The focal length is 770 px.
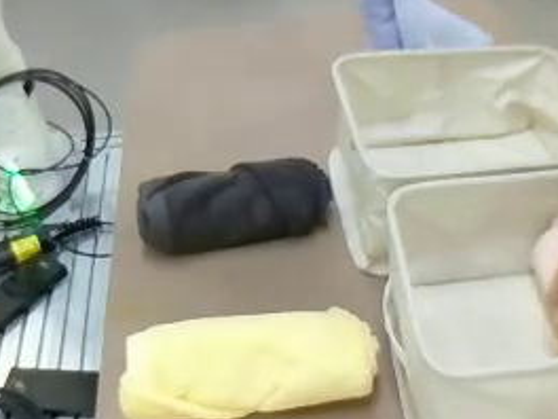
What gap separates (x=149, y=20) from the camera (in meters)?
3.205

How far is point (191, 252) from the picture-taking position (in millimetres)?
844

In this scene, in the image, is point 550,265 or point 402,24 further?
point 402,24

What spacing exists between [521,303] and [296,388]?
253 millimetres

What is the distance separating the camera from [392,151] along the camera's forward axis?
3.069 feet

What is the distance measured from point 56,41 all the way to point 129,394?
2.809 metres

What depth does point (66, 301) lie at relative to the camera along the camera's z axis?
1.010 m

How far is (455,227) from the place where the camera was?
0.722 m

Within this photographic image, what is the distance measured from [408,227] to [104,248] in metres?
0.522

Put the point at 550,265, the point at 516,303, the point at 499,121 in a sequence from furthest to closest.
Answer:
the point at 499,121, the point at 516,303, the point at 550,265

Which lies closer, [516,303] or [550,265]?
[550,265]

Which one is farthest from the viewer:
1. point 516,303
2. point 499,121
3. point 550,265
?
point 499,121

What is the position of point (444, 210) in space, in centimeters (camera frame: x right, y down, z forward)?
(15.6, 0.0, 70.8)

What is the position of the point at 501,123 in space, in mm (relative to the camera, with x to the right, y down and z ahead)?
(279, -108, 929)

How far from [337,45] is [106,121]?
0.456m

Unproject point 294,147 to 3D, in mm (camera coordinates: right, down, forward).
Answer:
(20, -79, 972)

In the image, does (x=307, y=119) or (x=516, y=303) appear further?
(x=307, y=119)

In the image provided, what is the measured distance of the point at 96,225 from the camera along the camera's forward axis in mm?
1105

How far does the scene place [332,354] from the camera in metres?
0.646

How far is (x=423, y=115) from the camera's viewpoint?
0.925 metres

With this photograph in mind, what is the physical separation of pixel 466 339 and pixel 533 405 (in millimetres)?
168

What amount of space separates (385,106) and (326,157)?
0.325ft

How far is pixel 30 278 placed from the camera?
1024mm
